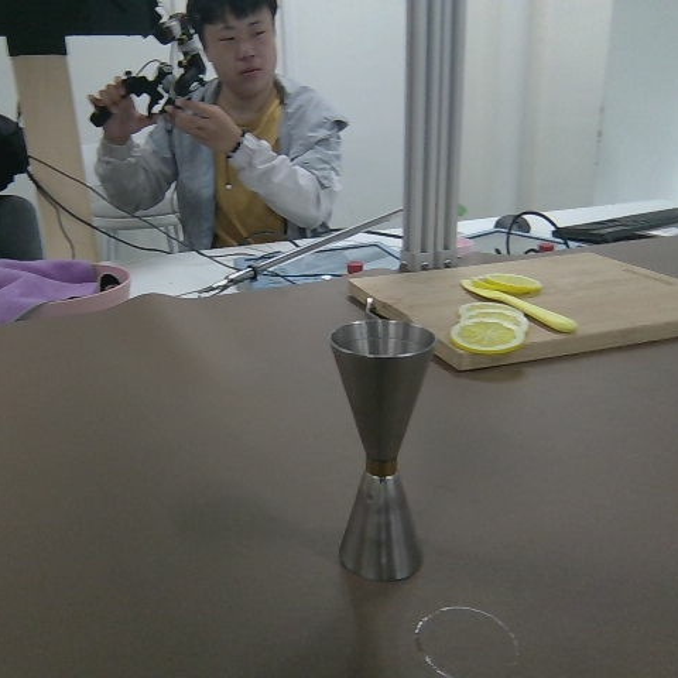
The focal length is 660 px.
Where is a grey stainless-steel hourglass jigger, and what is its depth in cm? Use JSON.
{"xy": [390, 387], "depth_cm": 27.6}
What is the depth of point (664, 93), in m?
2.49
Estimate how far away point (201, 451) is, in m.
0.43
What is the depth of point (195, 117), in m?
1.28
